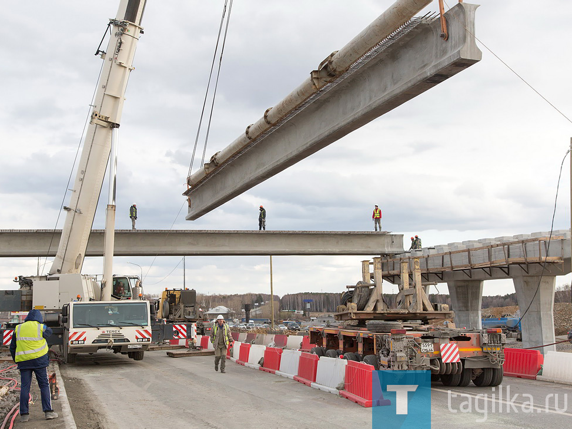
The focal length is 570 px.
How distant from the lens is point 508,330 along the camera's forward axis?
3821 centimetres

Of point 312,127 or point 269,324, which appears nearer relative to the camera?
point 312,127

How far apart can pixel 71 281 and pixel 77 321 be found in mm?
2041

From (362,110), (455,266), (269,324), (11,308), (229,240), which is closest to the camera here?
(362,110)

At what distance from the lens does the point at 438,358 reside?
11.6 meters

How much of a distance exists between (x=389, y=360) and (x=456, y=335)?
158 cm

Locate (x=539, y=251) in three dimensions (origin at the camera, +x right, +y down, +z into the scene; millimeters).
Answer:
(10455, 1537, 23476)

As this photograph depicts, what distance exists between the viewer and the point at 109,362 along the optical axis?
18.2 m

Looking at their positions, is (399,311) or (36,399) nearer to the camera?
(36,399)

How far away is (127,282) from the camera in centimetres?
1978

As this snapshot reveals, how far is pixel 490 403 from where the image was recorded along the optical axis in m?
10.1

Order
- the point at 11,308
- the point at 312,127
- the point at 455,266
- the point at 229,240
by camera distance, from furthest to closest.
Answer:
the point at 229,240 → the point at 455,266 → the point at 11,308 → the point at 312,127

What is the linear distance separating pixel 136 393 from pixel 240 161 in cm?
758

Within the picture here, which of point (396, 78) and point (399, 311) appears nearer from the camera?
point (396, 78)

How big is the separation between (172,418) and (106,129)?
12.0m

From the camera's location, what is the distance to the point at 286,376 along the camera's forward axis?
46.6 ft

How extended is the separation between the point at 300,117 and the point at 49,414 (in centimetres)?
844

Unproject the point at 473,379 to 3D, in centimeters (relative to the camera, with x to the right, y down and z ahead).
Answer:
(406, 359, 1235)

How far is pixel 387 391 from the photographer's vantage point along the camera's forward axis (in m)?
11.5

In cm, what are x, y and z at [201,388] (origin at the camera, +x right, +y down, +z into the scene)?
(-184, 379, 1238)

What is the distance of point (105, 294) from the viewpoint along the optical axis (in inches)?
696

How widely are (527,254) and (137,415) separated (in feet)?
63.8

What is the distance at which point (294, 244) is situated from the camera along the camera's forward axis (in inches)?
1427
